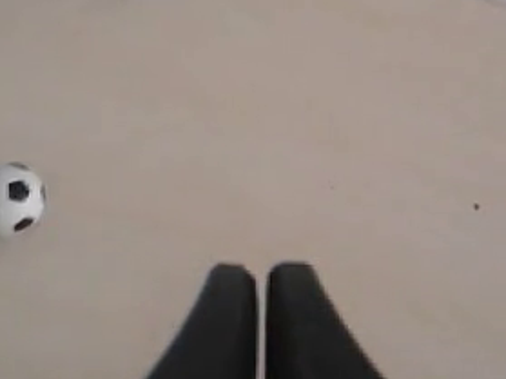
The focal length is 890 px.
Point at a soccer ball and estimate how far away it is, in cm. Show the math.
Position in the image: (8, 196)
Opposite edges: (7, 164), (7, 236)
Size in pixels = 236 - 164 = 72 px
Actual size ≈ 3.4 cm
Distance from the camera = focal length × actual size / size in pixels = 890 × 3.4 / 72 = 42.0 cm
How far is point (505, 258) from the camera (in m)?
0.479
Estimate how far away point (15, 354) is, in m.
0.406
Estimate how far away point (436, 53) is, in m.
0.568
